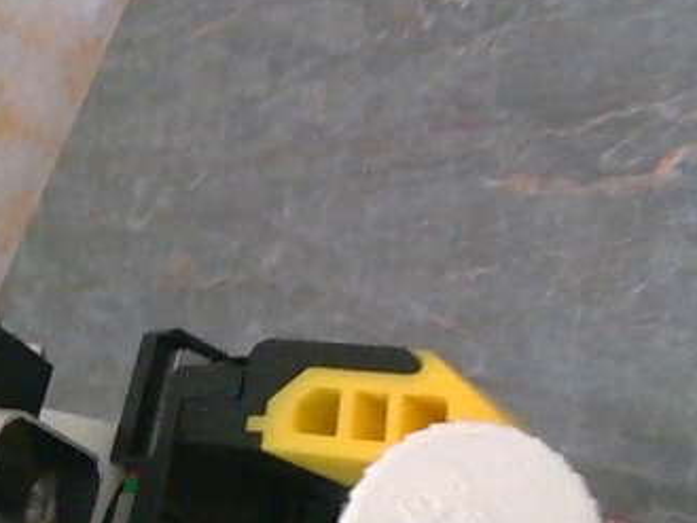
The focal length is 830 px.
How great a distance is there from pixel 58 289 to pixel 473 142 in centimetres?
33.6

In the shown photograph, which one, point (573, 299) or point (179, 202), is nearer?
point (573, 299)

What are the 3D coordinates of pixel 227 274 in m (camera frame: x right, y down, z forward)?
(-0.076, 0.008, 0.534)

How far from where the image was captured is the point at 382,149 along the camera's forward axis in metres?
0.492

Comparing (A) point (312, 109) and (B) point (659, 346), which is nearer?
(B) point (659, 346)

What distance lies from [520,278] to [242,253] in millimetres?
190

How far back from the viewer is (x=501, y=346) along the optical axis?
422 mm

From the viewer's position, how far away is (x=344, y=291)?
1.583 ft

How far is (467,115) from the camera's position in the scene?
18.31 inches

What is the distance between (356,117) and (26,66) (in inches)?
12.61

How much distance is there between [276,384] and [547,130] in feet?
0.965

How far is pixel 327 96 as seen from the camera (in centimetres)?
52.5

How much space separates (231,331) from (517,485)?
40.8cm

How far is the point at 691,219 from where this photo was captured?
0.383 m

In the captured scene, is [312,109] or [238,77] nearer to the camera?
[312,109]

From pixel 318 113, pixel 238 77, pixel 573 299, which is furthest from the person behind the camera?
pixel 238 77

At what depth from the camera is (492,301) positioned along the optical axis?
1.410 feet

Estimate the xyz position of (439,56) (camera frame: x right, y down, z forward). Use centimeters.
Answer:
(5.4, -12.1, 48.6)

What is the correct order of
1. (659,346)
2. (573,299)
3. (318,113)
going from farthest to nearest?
(318,113), (573,299), (659,346)

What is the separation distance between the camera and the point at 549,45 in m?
0.448

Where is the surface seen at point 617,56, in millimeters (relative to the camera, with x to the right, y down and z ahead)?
(141, -107, 424)

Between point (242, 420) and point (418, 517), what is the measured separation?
0.069 meters

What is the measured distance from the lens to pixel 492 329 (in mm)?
426
